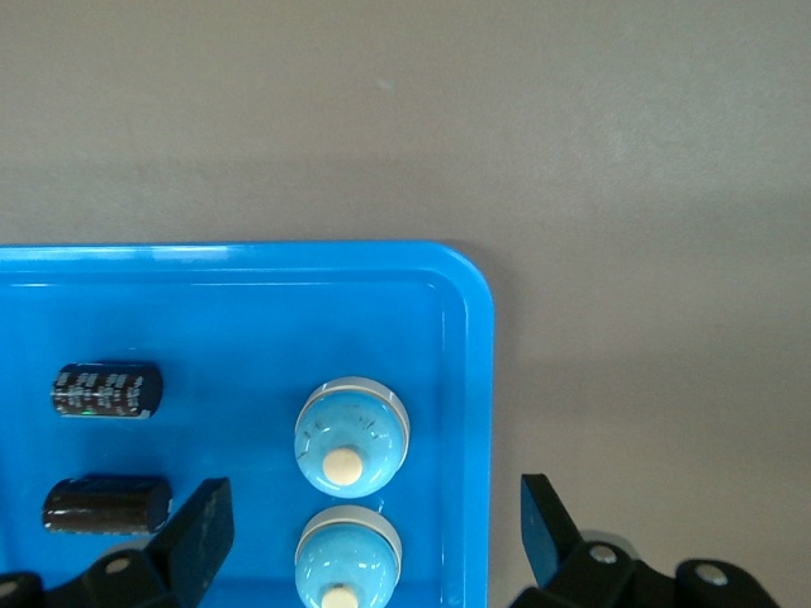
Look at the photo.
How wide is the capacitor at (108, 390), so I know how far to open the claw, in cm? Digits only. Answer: 3.0
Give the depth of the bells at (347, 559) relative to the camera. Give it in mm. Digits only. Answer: 269
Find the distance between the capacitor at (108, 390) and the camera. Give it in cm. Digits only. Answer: 25.7
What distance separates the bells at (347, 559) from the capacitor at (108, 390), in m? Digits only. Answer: 0.157
